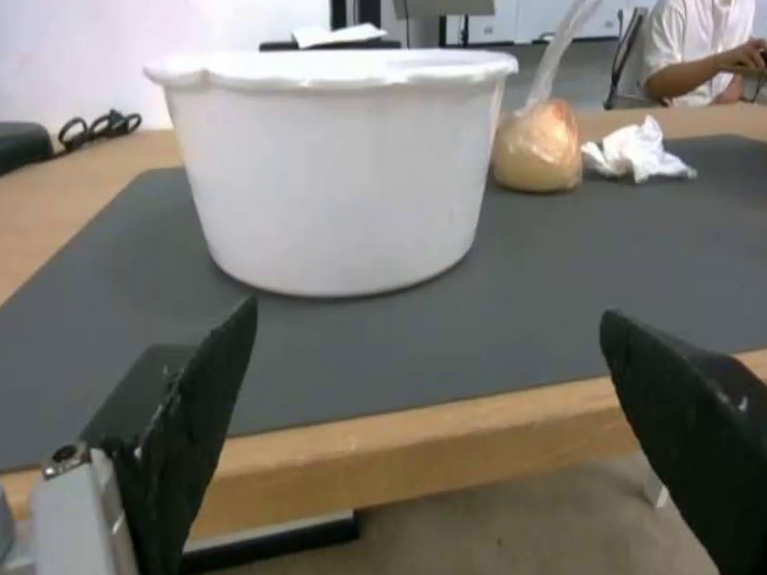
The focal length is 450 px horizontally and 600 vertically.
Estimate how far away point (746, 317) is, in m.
0.245
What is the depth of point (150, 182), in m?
0.436
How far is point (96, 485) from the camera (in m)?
0.071
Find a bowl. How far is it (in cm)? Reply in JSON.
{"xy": [338, 167], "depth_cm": 21.0}
